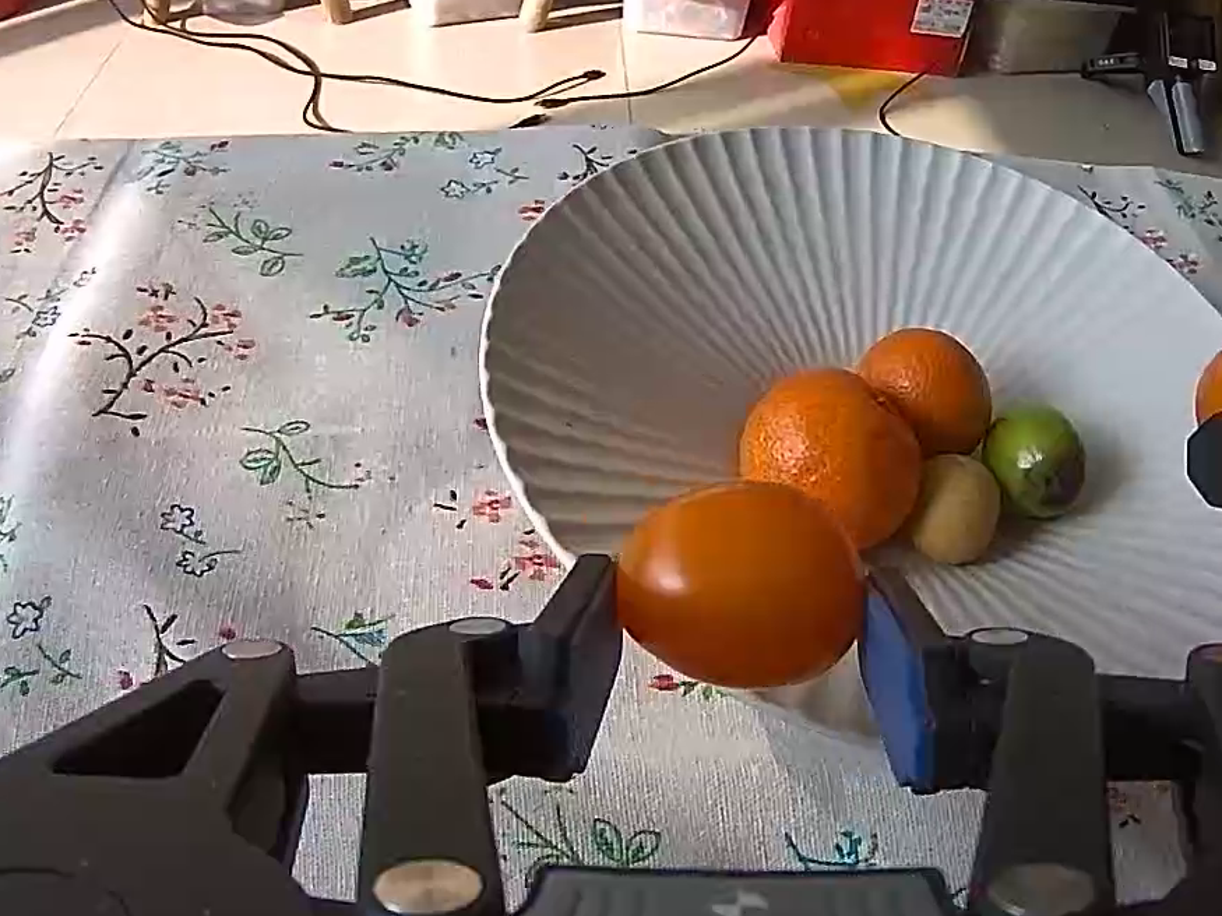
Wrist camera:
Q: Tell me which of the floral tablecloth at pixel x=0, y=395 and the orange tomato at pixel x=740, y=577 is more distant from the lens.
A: floral tablecloth
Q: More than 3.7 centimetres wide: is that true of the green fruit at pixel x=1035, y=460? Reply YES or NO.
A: NO
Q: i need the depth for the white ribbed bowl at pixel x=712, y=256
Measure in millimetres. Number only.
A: 289
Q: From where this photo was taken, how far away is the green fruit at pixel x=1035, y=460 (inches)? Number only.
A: 9.5
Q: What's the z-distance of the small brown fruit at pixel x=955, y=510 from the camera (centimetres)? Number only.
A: 23.6
